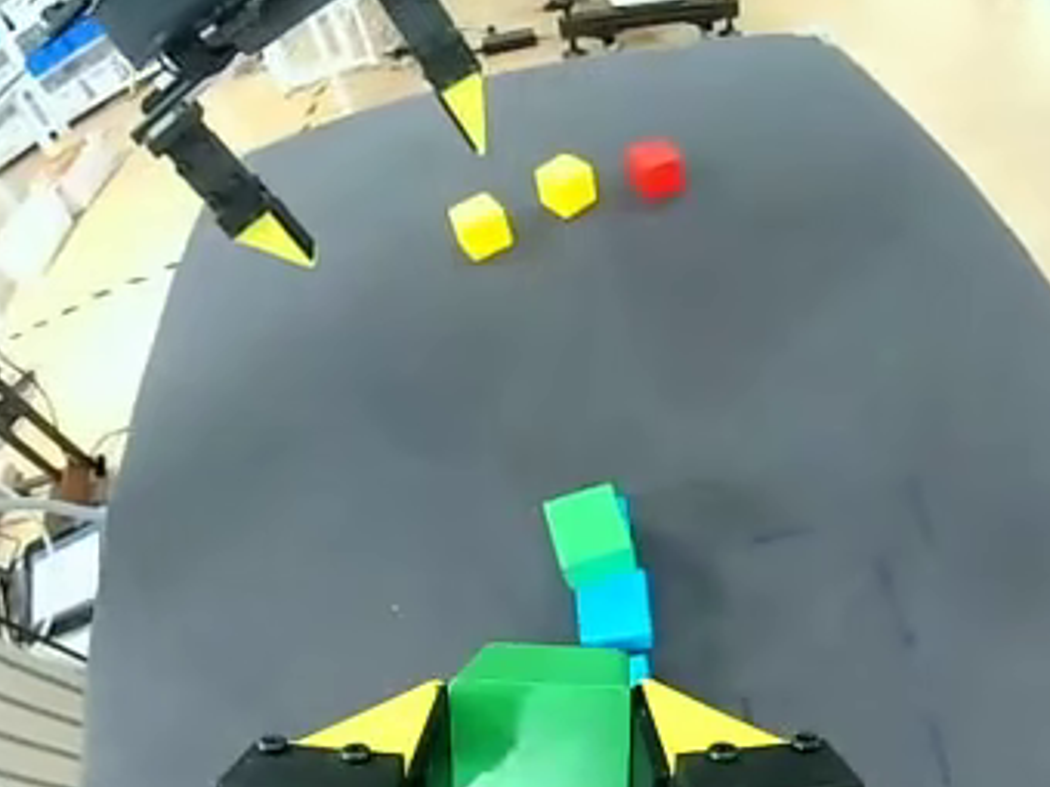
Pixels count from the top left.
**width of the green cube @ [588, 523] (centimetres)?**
Approximately 3.2 centimetres

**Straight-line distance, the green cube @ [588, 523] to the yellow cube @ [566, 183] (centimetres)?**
Approximately 27.1 centimetres

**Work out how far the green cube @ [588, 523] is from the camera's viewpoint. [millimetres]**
Approximately 261 millimetres

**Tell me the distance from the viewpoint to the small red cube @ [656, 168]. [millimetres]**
Approximately 425 millimetres

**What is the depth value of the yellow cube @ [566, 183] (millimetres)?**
Approximately 427 millimetres

